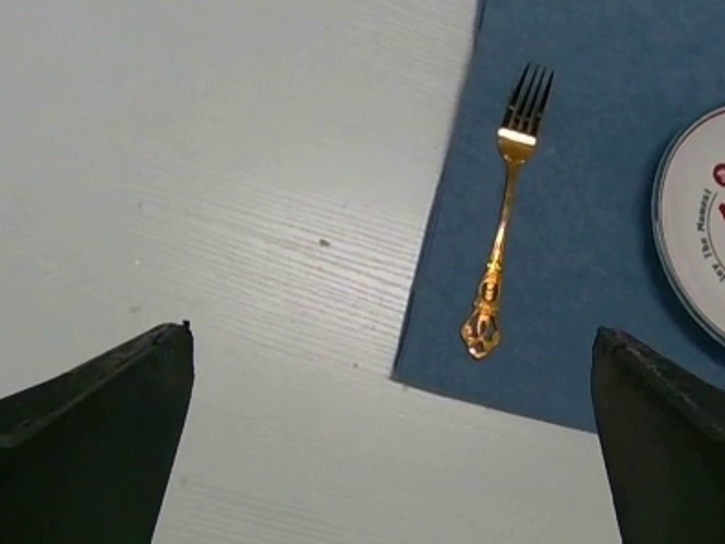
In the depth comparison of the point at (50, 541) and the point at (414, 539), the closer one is the point at (50, 541).
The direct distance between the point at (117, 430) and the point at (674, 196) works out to 47 cm.
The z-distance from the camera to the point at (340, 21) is 50 cm.
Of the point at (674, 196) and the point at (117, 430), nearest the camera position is the point at (117, 430).
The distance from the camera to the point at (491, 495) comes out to 44 cm.
